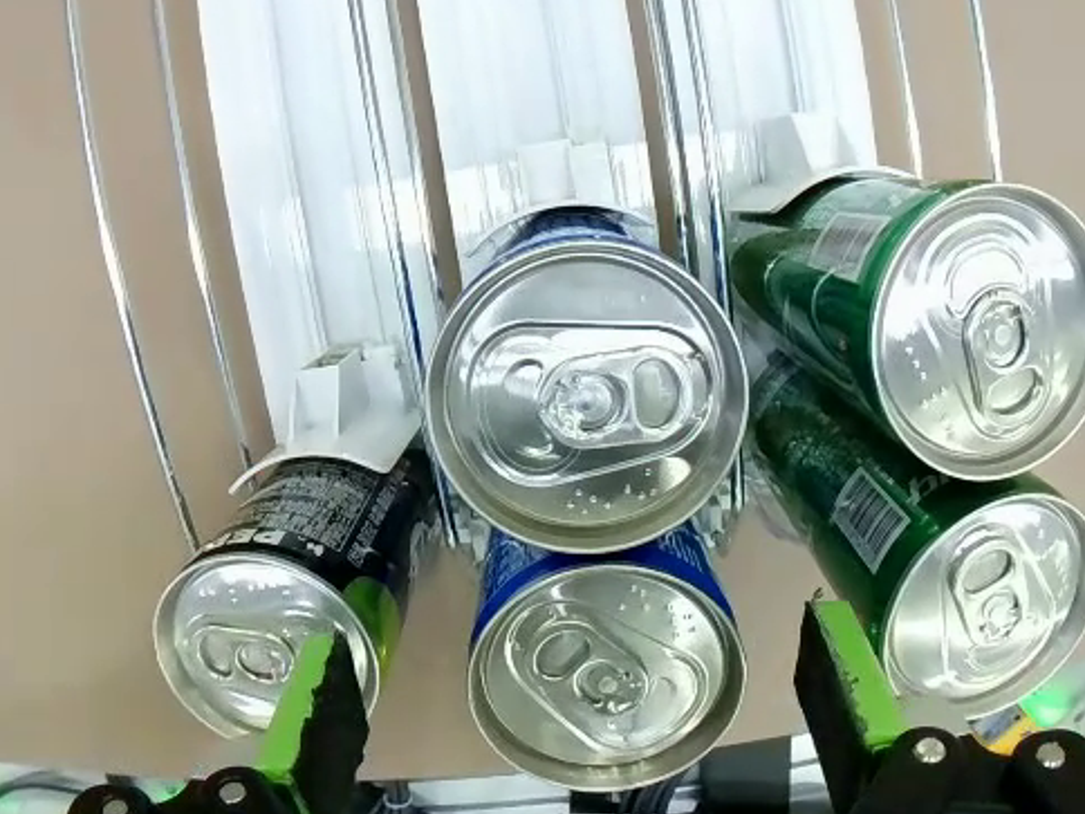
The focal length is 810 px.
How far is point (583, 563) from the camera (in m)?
0.136
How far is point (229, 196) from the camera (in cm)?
25.1
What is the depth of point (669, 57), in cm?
23.5
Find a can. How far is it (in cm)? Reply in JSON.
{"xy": [608, 660], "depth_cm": 14.0}
